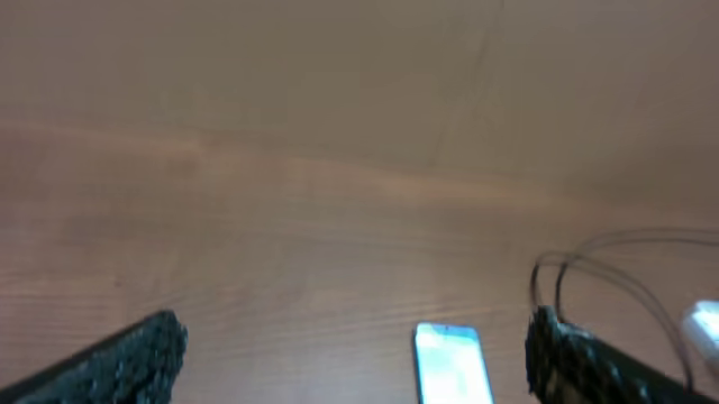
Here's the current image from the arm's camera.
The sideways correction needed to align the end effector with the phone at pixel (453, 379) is 4 inches to the right.
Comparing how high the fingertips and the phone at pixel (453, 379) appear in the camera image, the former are higher.
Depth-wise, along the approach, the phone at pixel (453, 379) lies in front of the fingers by 7 inches.
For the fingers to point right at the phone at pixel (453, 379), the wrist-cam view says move down.
